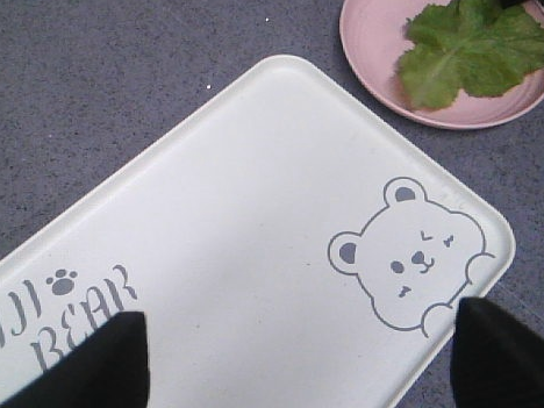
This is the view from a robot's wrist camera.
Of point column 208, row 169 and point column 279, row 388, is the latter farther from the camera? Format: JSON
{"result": false}
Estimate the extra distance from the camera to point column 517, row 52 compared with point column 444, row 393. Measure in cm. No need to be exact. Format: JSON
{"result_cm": 10}
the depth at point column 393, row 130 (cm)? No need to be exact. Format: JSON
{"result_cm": 47}
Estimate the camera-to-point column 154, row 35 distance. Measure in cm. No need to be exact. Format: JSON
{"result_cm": 53}
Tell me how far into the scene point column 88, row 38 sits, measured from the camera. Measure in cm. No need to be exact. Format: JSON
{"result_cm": 53}
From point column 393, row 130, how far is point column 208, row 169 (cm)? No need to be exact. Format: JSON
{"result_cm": 16}
